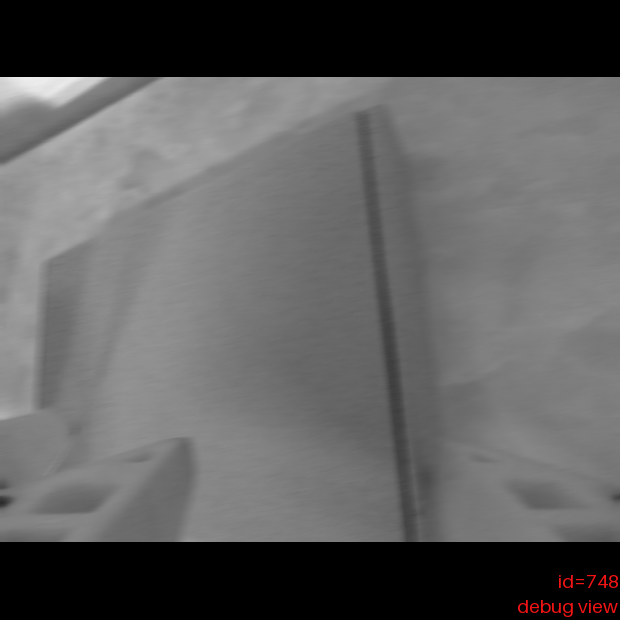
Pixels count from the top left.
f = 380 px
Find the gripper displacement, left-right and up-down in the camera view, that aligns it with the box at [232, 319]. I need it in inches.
left 1.0 and up 0.6
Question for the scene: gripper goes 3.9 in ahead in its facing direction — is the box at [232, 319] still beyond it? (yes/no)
No.
